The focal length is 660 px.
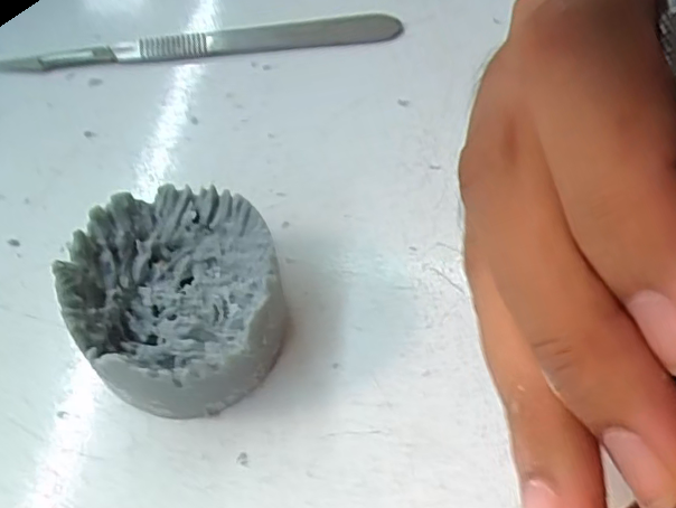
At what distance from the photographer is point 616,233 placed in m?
0.078

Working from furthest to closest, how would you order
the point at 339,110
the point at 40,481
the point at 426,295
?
1. the point at 339,110
2. the point at 426,295
3. the point at 40,481

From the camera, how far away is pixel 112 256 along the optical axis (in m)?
0.164

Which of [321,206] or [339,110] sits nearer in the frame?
[321,206]

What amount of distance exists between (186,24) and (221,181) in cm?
47.9

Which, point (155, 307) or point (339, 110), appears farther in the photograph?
point (339, 110)

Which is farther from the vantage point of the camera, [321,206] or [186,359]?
[321,206]

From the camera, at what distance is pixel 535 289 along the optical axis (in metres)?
0.087

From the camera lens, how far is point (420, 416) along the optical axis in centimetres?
16.2

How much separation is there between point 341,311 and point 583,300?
0.099 meters

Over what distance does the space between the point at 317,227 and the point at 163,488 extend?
81 millimetres

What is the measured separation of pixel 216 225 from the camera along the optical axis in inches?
6.61

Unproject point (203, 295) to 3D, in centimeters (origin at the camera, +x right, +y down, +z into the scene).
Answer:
(-3.4, 1.1, 16.7)

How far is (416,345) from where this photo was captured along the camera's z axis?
6.77 inches

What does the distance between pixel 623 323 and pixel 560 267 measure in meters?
0.010

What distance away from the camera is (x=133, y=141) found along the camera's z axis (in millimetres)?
209

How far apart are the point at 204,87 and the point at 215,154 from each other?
2.9cm

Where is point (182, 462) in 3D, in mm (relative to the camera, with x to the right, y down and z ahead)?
(-36, 49, 156)

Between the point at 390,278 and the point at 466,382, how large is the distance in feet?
0.116

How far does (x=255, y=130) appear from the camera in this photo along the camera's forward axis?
21.2 centimetres

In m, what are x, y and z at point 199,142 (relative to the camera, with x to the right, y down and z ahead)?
(-0.044, -0.035, 0.210)

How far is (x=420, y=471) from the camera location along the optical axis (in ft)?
0.507

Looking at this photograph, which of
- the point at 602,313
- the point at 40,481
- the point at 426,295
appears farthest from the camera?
the point at 426,295
